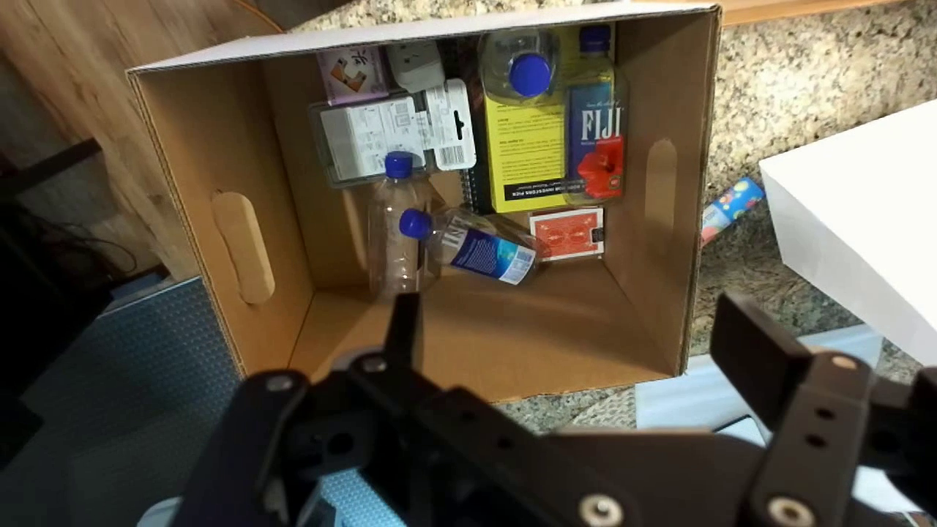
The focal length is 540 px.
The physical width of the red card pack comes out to 8.7 cm.
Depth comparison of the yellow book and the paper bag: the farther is the yellow book.
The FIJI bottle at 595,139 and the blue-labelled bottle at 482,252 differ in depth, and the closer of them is the FIJI bottle.
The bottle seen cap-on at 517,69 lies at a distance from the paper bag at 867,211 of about 35.8 cm.
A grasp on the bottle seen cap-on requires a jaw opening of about 3.1 cm.
